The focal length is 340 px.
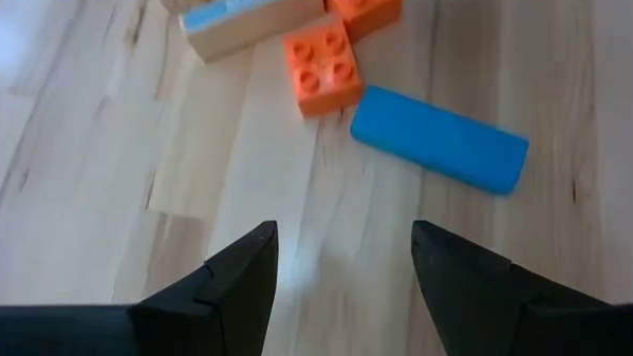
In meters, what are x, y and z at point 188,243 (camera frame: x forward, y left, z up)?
(0.169, 0.064, -0.033)

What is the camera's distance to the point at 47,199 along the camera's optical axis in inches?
7.27

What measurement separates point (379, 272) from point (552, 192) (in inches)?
3.39

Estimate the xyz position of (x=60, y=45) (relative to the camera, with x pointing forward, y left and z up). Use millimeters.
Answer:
(213, 163, 84)

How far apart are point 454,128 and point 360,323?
0.315ft

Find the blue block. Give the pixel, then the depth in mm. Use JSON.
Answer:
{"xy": [440, 152], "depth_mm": 151}

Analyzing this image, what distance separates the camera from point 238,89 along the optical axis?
18.9cm

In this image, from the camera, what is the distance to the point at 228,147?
7.10 inches

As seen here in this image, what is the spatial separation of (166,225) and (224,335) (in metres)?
0.128

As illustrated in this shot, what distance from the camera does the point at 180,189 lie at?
0.177 meters

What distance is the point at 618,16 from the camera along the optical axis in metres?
0.174

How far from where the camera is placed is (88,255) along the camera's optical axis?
0.173 metres

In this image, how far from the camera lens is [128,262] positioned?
6.68 inches

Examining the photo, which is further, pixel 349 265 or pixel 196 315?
pixel 349 265

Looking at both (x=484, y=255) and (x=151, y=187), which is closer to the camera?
(x=484, y=255)

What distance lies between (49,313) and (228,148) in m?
0.149

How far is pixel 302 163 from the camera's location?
0.173m

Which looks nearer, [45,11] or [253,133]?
[253,133]
